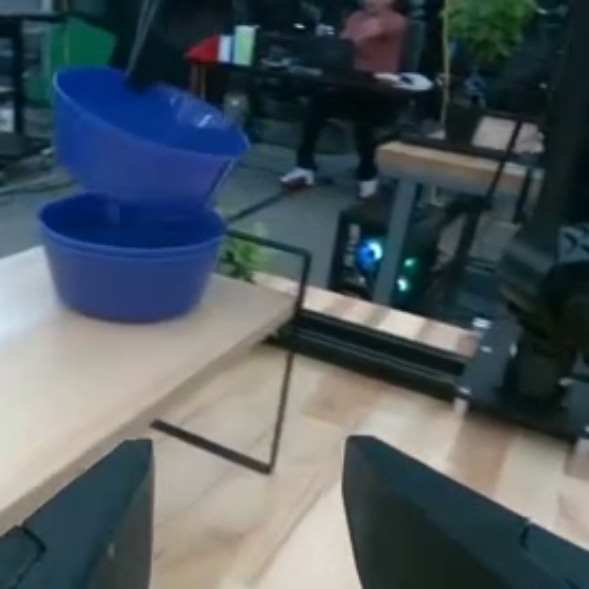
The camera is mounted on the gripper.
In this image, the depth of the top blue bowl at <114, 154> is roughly 15 in.
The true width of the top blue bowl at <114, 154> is 4 in.
